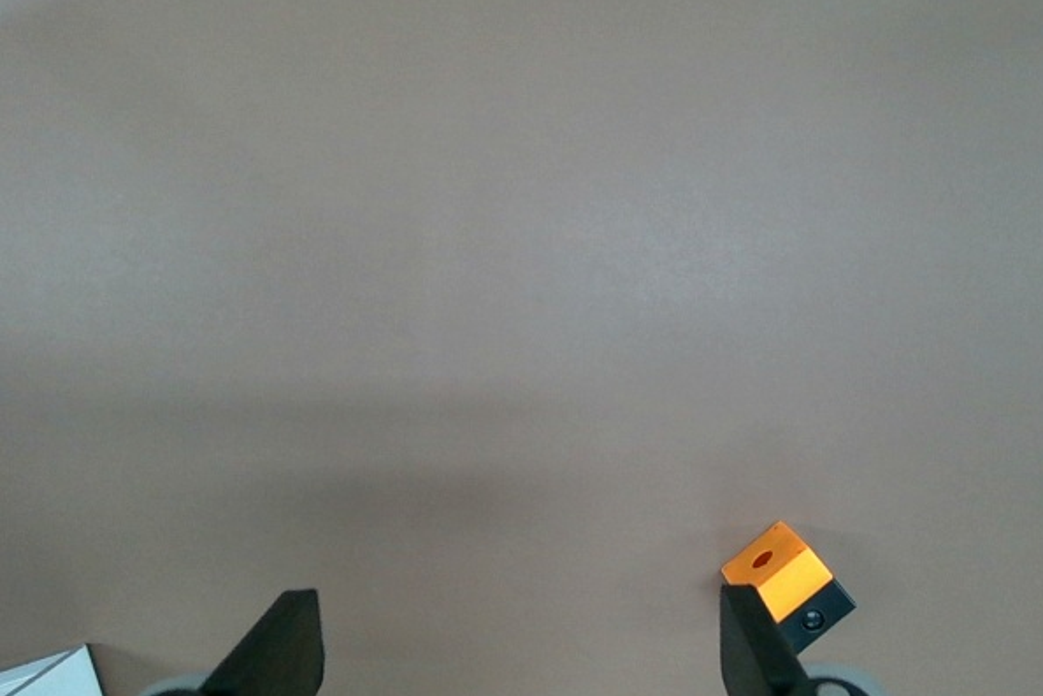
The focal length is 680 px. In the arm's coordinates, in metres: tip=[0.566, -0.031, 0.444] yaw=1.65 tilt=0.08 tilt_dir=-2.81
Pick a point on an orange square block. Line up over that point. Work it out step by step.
Orange square block: at (782, 575)
Where the gripper would land: (559, 398)
Offset right in the picture ≈ 0.180 m
Offset up in the picture ≈ -0.138 m
Picture right, in the arm's axes = (cos(yaw), sin(yaw)) = (cos(1.65), sin(1.65)) = (-0.079, 0.997)
Picture up, in the arm's axes = (-sin(yaw), cos(yaw)) = (-0.997, -0.079)
Move = offset right × picture right + offset up × picture up = 0.180 × (-0.079, 0.997) + (-0.138) × (-0.997, -0.079) = (0.123, 0.190) m
New position = tip + move = (0.566, -0.031) + (0.123, 0.190) = (0.689, 0.159) m
Distance to move = √(0.123² + 0.190²) = 0.226 m
Lined up already (within 0.02 m)? 0.226 ≥ 0.02, so no
